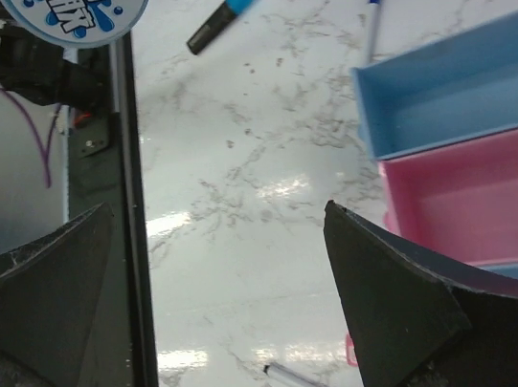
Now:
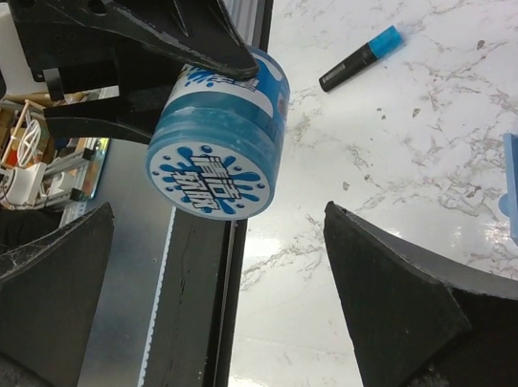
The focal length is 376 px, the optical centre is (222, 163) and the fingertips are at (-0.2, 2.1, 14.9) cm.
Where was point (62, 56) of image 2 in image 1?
out of view
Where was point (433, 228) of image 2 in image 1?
[311, 167]
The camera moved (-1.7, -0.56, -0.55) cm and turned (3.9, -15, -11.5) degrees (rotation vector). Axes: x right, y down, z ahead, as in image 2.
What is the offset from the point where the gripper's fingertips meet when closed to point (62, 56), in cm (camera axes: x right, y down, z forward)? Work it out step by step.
In image 1: out of view, so can't triangulate
Depth by eye ≈ 21.7 cm
Right of the camera = (x - centre x) * depth / focal length = (62 - 222) * 21.7 / 376 = -9.2 cm
Down from the camera = (y - centre y) * depth / focal length = (56 - 163) * 21.7 / 376 = -6.2 cm
Offset = (right, down, depth) - fingertips = (-9.2, -6.2, 21.7) - (-0.2, 2.1, 14.9) = (-9.0, -8.3, 6.8) cm
Between the fingers? no
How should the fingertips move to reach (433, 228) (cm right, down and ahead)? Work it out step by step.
In image 1: (311, 167)
Lens distortion: small, but there's too little parallax to triangulate reliably
Depth by eye ≈ 33.2 cm
Right of the camera ≈ 18.8 cm
Down from the camera ≈ 5.9 cm
Offset = (right, down, depth) - fingertips = (18.8, 5.9, 33.2) - (-0.2, 2.1, 14.9) = (19.0, 3.8, 18.3) cm
Between the fingers? no
